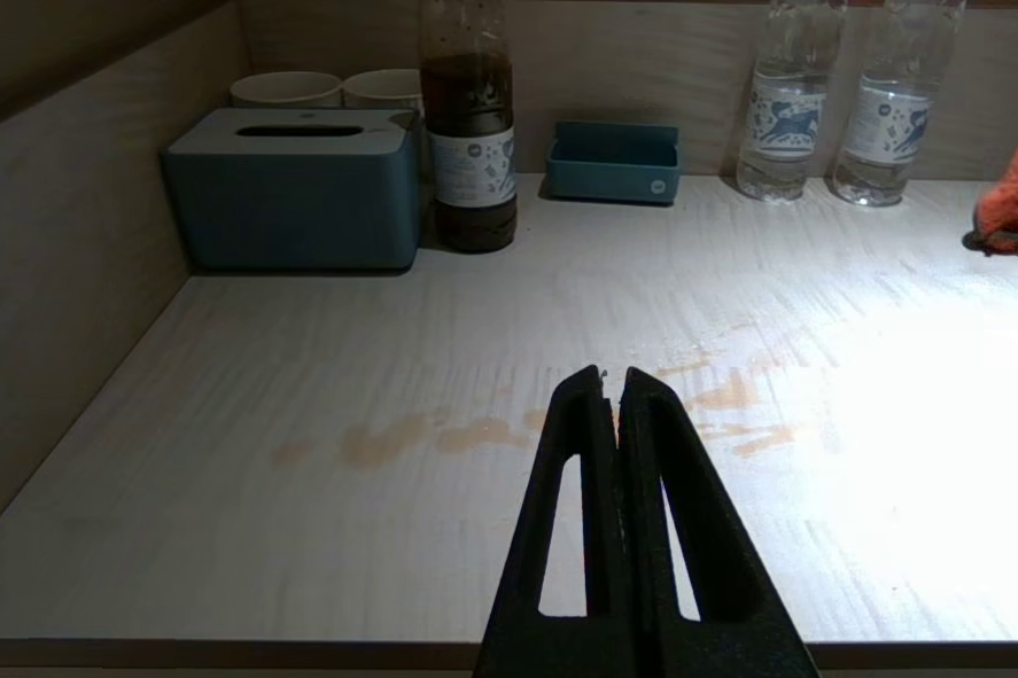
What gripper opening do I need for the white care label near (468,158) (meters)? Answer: 0.056 meters
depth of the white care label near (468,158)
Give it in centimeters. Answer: 52.8 centimeters
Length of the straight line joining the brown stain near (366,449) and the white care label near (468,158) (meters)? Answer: 0.241 meters
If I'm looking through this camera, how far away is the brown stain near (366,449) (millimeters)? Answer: 402 millimeters
